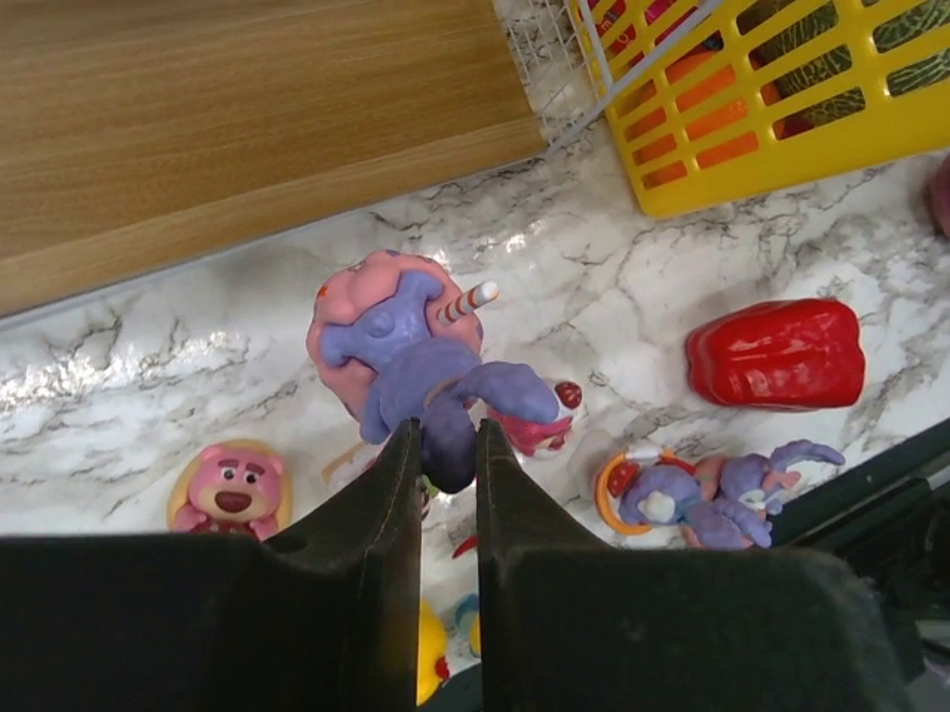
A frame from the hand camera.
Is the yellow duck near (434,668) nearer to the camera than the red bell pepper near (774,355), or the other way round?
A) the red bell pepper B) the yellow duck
B)
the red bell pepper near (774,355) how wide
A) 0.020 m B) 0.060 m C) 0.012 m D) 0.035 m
B)
